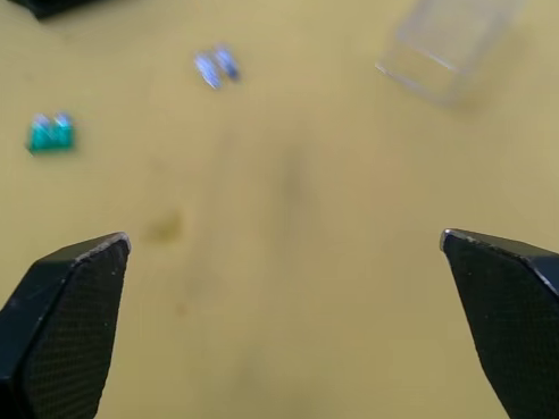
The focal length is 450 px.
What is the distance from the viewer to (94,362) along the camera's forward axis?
0.077m

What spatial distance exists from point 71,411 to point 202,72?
0.180m

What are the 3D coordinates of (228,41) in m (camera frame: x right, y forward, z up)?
(-0.026, 0.225, 0.087)

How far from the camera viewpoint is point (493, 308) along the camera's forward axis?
3.35 inches

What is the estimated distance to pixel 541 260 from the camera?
0.076m

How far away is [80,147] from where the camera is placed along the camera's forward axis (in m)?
0.192

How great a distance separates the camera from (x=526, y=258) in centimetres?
7.7

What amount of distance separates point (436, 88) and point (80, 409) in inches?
8.23

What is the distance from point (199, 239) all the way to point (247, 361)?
5.9cm

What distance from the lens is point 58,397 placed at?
0.062 meters

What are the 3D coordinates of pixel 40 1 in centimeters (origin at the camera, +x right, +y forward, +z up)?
(-12.3, 21.4, 10.7)

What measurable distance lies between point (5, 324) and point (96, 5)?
22.2 cm

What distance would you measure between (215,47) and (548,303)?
19.7 cm

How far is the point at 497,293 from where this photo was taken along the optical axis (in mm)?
84

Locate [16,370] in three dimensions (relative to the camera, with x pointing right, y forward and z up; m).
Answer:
(-0.034, 0.054, -0.021)

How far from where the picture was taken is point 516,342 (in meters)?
0.078

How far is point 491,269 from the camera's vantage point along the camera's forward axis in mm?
86
